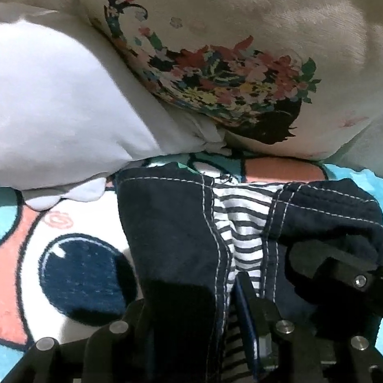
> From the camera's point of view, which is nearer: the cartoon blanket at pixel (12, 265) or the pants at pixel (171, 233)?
the pants
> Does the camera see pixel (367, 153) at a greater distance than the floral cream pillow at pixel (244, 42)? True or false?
true
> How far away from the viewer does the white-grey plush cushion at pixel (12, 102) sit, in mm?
158 millimetres
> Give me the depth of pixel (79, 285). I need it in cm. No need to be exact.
21 centimetres
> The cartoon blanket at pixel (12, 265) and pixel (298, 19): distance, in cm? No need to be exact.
33 centimetres
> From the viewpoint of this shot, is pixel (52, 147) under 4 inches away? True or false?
false
